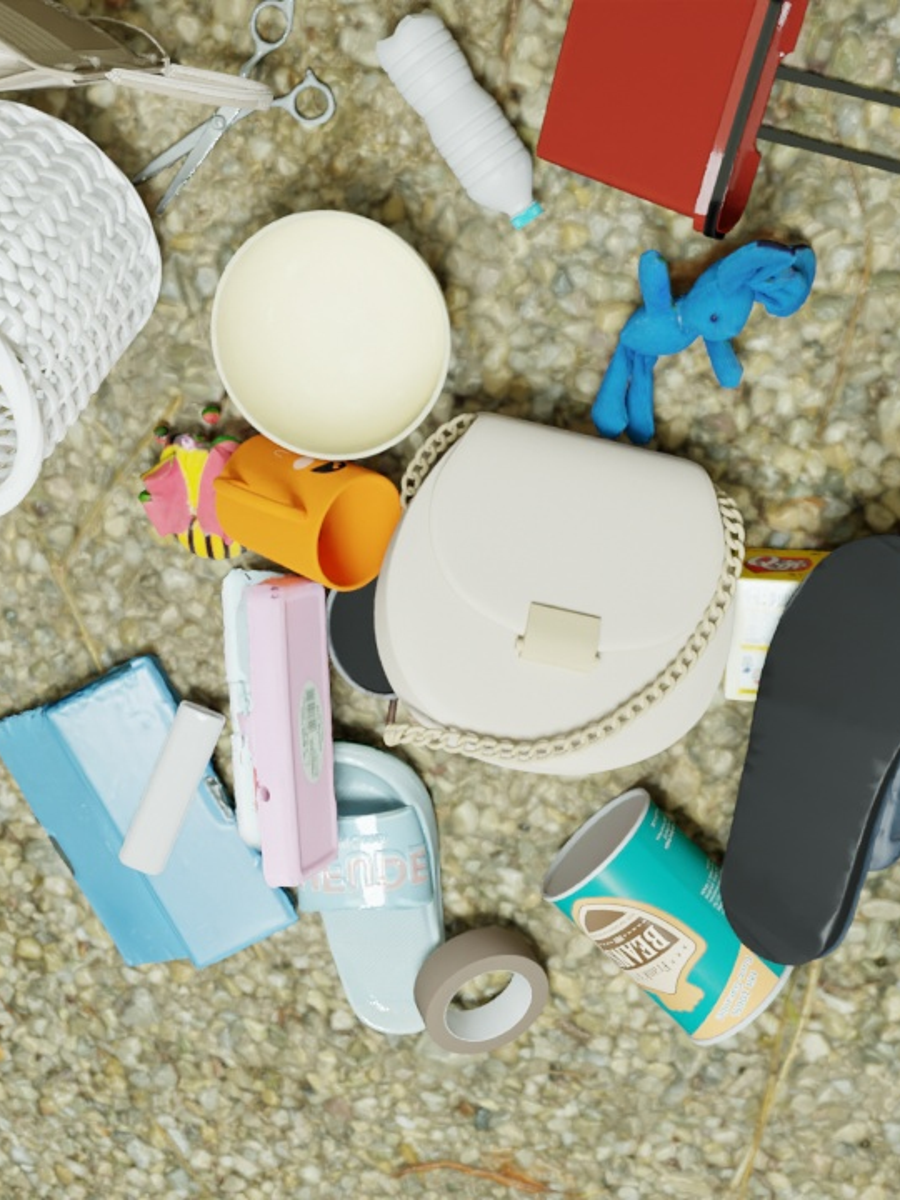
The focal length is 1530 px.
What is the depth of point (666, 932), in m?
0.983
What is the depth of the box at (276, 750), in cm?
102.6
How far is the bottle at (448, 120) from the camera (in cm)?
91.2
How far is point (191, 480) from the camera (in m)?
1.011
